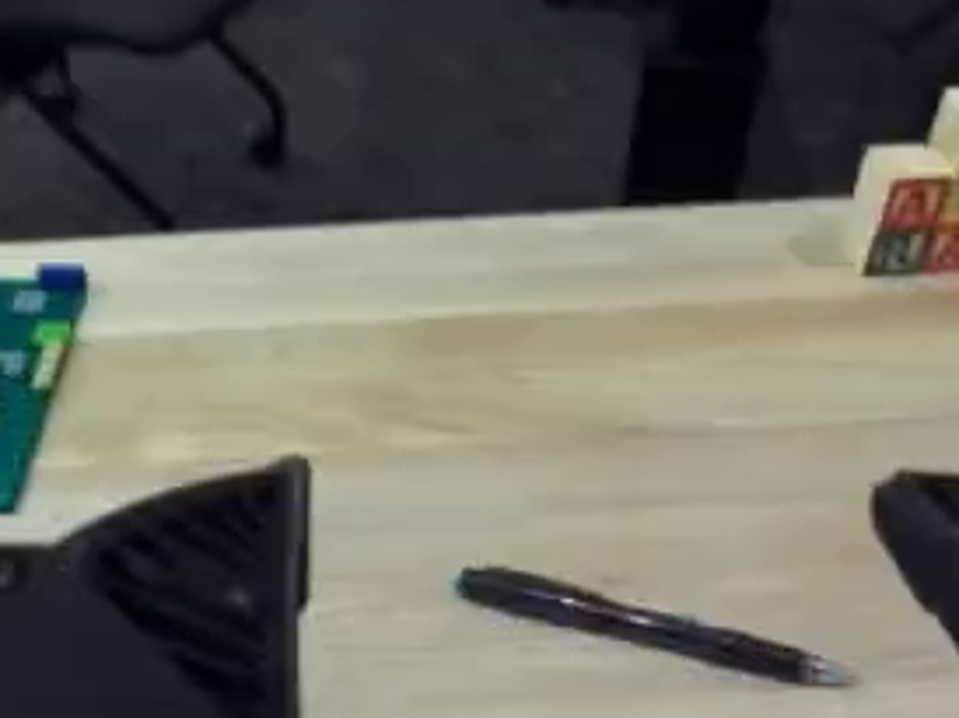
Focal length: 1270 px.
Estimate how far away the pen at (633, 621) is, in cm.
45.2
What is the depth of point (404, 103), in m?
2.616
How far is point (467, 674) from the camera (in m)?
0.465
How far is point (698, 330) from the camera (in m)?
0.619
